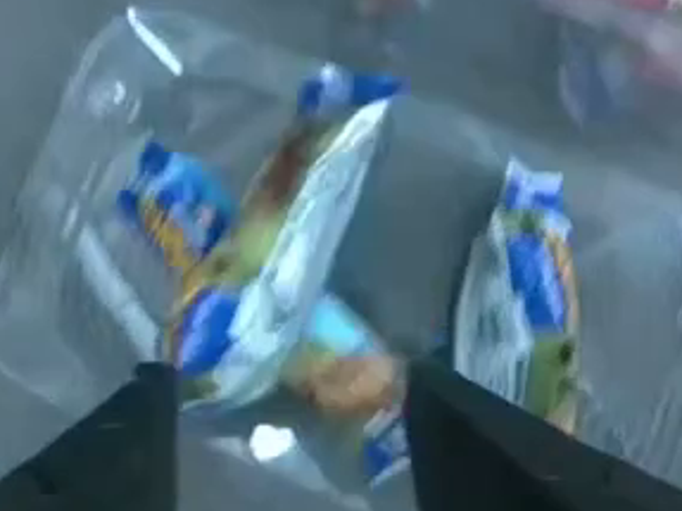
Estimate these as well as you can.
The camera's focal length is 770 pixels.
Work out whether the point at (417,48) or the blue granola bar at (264,262) is the more distant one. Answer: point at (417,48)
Would the point at (112,196) be more than 60 cm from the camera in this shot? Answer: no
Please tell me the depth of the point at (110,129) as seen from the camera. Measure in centimeters. No need to be exact. Number only. Answer: 27
Estimate the distance between the camera and the point at (17,400). Measure in centimeters. No need to be exact. Number only. Answer: 27
Determine whether the point at (3,348) is positioned at a distance of less than 40 cm from the camera. Answer: yes
